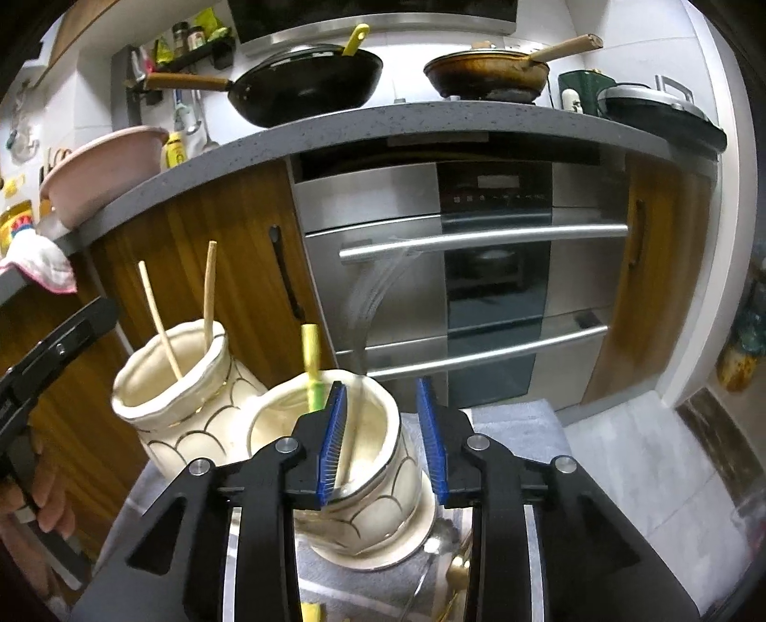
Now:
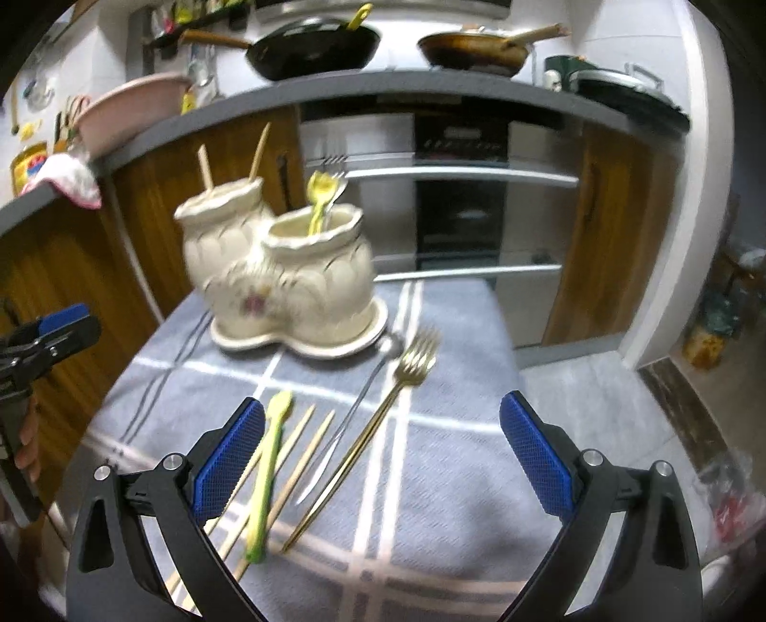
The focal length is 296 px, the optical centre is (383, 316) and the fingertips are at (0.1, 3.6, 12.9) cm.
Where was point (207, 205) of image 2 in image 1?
[149, 410]
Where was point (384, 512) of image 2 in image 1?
out of view
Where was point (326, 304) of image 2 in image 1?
[358, 545]
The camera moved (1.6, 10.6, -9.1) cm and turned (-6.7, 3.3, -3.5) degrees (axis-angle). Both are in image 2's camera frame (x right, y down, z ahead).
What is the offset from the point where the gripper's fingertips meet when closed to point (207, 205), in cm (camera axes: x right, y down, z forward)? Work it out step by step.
Match in image 1: (149, 410)
Lens distortion: too large to triangulate
Depth by eye ≈ 18.3 cm
Right of the camera ≈ -13.3 cm
Down from the camera ≈ -8.3 cm
Offset = (right, down, depth) - fingertips = (-13.3, -8.3, 18.3) - (0.1, 3.6, 12.9) = (-13.4, -11.9, 5.4) cm
If I closed now, would that point be between the fingertips? no
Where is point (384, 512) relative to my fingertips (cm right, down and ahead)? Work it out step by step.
Match in image 1: out of view, so can't triangulate
Depth by eye ≈ 15.3 cm
Right of the camera ≈ 0.0 cm
Down from the camera ≈ 12.1 cm
Offset = (right, down, depth) - fingertips = (0.0, 12.1, 15.3) - (0.1, 3.6, 12.9) = (-0.1, 8.5, 2.4) cm
If I closed now, would that point be between the fingertips? no
